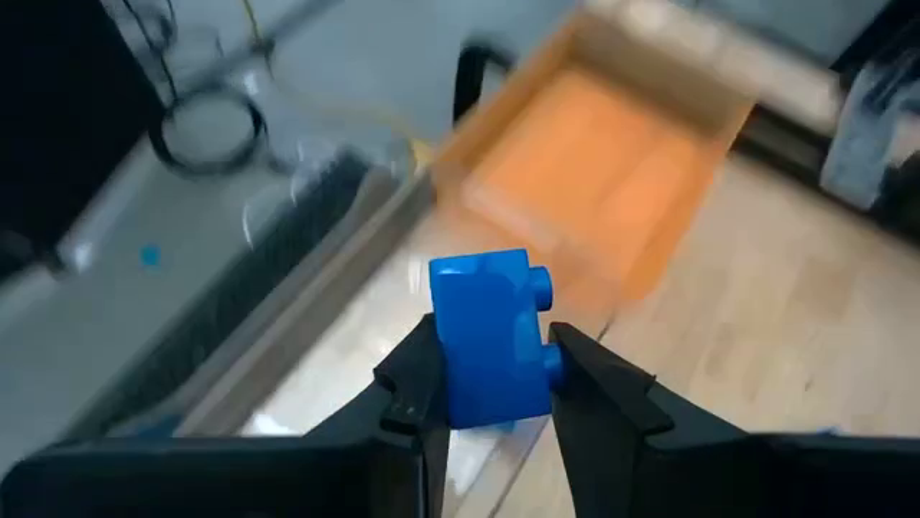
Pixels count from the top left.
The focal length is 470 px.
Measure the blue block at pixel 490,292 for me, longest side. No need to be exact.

3cm

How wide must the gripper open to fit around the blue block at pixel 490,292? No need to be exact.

2cm

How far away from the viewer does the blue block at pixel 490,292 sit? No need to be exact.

9cm

